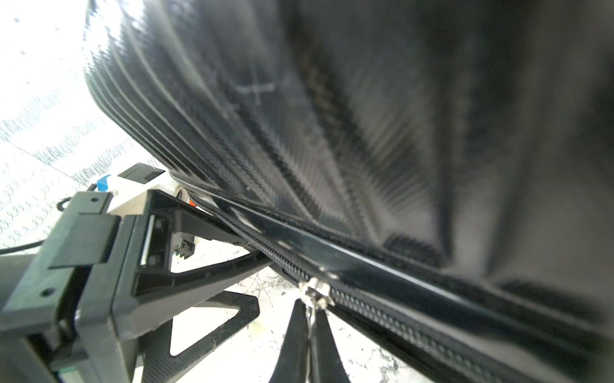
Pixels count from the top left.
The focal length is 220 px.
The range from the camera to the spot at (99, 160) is 42.2 cm.
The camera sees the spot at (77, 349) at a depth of 8.3 cm.
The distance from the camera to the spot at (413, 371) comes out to 14.1 cm.
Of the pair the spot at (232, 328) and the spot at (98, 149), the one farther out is the spot at (98, 149).
